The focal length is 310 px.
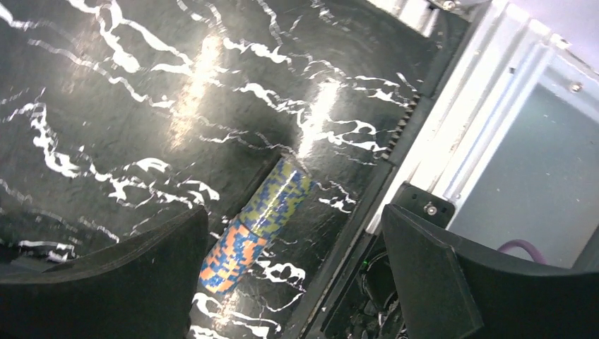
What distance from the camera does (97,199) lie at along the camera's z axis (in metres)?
0.276

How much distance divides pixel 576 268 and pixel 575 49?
26.3 centimetres

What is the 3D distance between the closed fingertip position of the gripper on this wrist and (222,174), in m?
0.156

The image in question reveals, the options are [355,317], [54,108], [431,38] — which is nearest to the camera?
[54,108]

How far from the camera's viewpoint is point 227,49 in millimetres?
261

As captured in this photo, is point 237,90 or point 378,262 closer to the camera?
point 237,90

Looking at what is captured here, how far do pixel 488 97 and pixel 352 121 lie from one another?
0.146 m

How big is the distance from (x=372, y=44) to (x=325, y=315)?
289 mm

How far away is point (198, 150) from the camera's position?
10.97 inches

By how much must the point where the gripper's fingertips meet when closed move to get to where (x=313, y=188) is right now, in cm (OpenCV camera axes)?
(1.6, -0.3, 15.7)

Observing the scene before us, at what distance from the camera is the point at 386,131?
0.990 feet

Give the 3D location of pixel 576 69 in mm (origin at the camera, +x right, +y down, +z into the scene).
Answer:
(283, -106, 311)

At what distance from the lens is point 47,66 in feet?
0.800

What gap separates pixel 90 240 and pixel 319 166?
0.227 metres

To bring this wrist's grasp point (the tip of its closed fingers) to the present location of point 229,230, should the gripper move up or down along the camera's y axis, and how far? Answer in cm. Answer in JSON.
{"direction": "down", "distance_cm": 3.3}

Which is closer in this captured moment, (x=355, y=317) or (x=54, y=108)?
(x=54, y=108)

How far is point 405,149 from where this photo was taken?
318 mm

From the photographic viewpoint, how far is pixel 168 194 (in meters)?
0.285

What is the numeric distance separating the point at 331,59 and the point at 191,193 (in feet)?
0.587

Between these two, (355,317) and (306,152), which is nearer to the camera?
(306,152)

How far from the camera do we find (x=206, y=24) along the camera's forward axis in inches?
9.98

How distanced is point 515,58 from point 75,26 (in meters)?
0.397

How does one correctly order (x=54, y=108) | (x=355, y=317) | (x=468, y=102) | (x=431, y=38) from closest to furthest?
(x=54, y=108) → (x=431, y=38) → (x=468, y=102) → (x=355, y=317)

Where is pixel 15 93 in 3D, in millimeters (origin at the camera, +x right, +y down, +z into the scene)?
(-230, -64, 245)

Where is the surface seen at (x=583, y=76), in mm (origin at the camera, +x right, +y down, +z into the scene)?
(293, -99, 314)

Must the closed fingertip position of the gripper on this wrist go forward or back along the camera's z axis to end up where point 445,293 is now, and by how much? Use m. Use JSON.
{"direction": "back", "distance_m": 0.064}

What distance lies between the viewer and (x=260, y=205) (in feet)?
0.868
